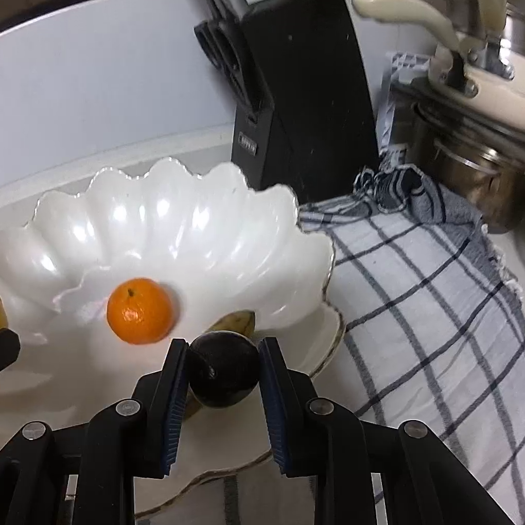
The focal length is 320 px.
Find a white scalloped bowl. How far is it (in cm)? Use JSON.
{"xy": [225, 245], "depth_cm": 26.5}
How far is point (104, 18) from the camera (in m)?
0.243
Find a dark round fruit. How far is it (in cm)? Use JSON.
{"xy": [222, 361], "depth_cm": 10.5}
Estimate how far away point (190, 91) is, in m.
0.332
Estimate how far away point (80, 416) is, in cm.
18.1
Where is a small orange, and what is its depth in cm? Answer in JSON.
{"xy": [139, 305], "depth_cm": 20.3}
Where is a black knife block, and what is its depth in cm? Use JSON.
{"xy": [308, 136], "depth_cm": 27.6}
